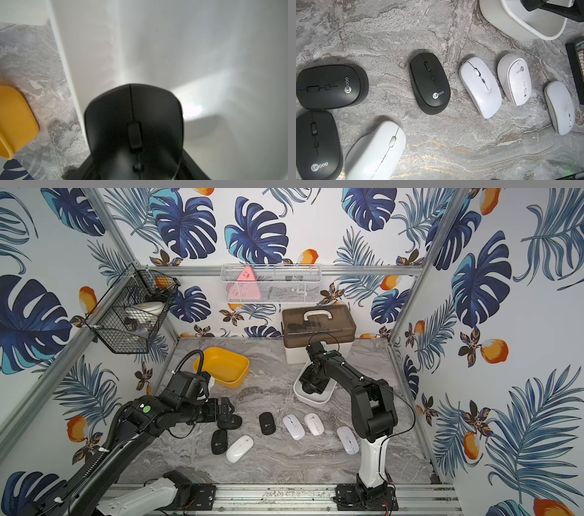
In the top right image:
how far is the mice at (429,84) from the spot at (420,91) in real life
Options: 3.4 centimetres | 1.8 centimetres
1.8 centimetres
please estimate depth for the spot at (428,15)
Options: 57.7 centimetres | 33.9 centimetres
33.9 centimetres
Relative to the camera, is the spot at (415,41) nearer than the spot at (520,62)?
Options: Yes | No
Yes
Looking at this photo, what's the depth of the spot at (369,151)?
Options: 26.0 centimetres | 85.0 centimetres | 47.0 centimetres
26.0 centimetres
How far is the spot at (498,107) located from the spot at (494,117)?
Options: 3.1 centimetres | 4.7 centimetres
3.1 centimetres
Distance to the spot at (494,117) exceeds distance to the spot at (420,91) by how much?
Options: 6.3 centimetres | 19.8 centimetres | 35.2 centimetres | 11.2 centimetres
11.2 centimetres
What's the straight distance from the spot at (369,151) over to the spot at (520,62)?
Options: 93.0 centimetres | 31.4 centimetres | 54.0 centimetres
31.4 centimetres
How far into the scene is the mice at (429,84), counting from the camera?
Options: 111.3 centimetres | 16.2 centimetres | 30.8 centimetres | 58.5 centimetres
30.8 centimetres
